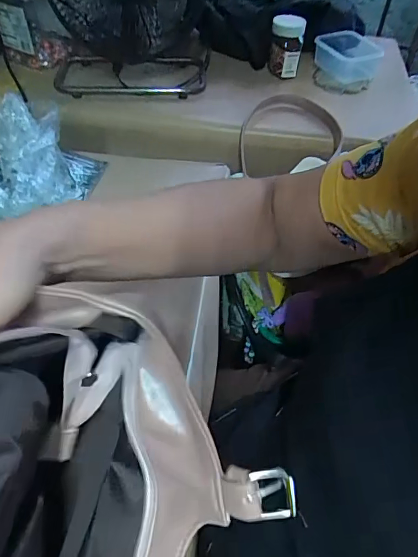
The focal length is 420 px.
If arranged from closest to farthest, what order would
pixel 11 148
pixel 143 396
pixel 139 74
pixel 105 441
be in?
pixel 143 396 → pixel 105 441 → pixel 11 148 → pixel 139 74

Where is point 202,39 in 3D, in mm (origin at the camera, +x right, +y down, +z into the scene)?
(-14, -500, 884)

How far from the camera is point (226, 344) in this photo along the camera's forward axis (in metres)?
0.764

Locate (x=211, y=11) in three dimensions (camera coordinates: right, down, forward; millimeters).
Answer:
(5, -532, 840)

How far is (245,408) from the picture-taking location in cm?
46.3

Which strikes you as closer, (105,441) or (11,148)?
(105,441)

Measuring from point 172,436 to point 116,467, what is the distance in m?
0.063

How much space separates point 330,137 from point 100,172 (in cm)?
41.8

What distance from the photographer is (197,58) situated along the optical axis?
3.007ft

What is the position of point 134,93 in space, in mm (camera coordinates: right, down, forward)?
(-144, -359, 818)

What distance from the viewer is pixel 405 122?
113.2 centimetres

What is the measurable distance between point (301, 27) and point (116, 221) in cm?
79.8

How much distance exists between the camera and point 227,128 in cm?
78.6

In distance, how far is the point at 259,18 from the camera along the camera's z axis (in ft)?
2.957

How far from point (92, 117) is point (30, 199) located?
15.40 inches

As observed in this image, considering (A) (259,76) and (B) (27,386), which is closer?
(B) (27,386)

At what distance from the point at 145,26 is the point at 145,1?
0.072 meters

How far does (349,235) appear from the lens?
0.305 m

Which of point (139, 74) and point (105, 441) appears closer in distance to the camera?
point (105, 441)

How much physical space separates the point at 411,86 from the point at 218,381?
3.269 feet

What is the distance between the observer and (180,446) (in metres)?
0.253

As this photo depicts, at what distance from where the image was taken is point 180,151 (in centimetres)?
84.4

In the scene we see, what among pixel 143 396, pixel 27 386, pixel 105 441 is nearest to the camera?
pixel 27 386
